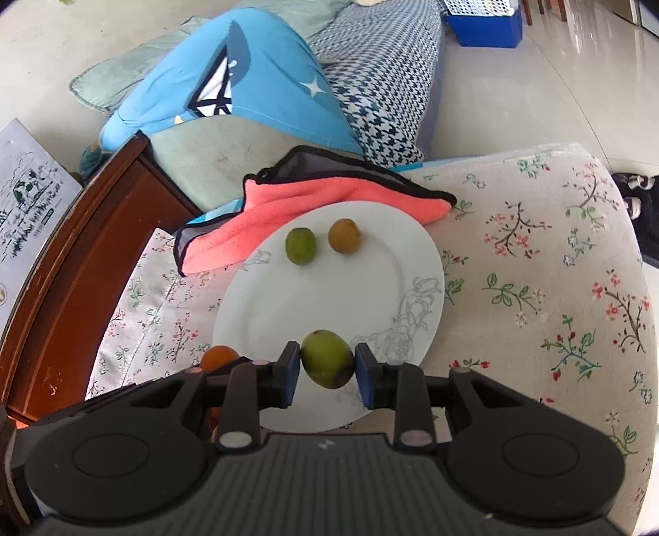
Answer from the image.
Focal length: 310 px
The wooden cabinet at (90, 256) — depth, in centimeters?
About 34.2 cm from the camera.

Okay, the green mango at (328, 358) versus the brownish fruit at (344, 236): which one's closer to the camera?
Going with the green mango.

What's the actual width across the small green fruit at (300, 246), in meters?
About 0.028 m.

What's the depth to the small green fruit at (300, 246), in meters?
0.264 m.

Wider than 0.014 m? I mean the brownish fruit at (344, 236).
Yes.

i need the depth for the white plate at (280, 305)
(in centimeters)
Estimated at 26.4 cm.

